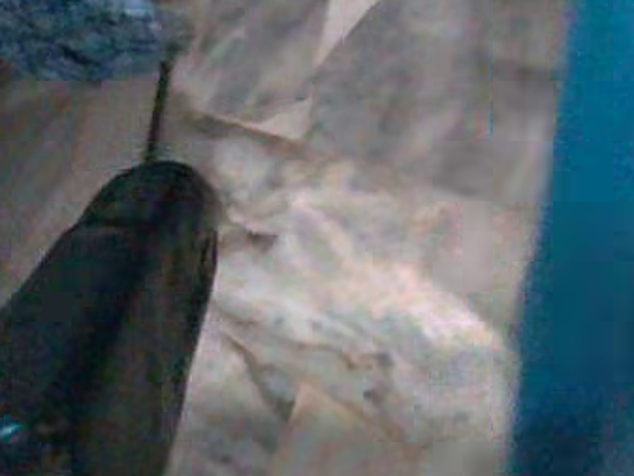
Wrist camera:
For this image, is the camera closer to the spot at (570, 454) or not, when compared with the spot at (234, 125)? -> yes
Distance of the spot at (572, 232) relative to the spot at (388, 70)? No need to be exact. -> I'd say 101 cm.
how far apart the spot at (234, 125) and the spot at (567, 418)
No need to be exact. -> They're about 120 cm apart.
When you look at this picture and think about how far things are from the camera, which would you say is nearer, the spot at (567, 418) or the spot at (211, 394)? -> The spot at (567, 418) is closer to the camera.
Which is the closer of the two, the spot at (572, 232) or the spot at (414, 83)? -> That would be the spot at (572, 232).
How much distance separates the camera from the spot at (388, 70)? No need to be exact. -> The spot at (388, 70) sits about 106 cm away.
